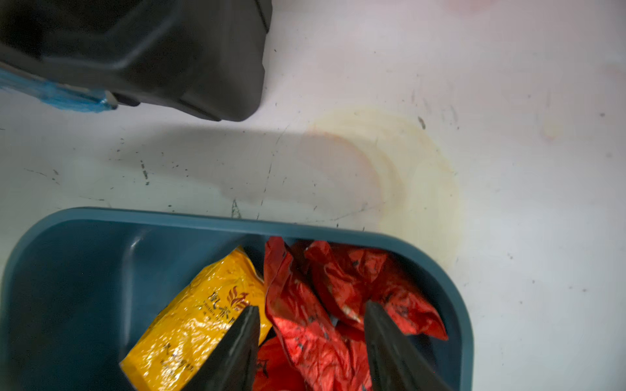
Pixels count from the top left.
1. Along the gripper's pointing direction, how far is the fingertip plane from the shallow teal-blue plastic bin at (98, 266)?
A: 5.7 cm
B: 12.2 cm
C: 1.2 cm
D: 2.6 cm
A
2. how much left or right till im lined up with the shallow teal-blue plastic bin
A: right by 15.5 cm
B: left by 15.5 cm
B
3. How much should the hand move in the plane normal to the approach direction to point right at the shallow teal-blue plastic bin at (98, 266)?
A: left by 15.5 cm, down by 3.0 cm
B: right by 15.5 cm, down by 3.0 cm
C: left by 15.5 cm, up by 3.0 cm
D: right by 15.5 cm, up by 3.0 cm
A
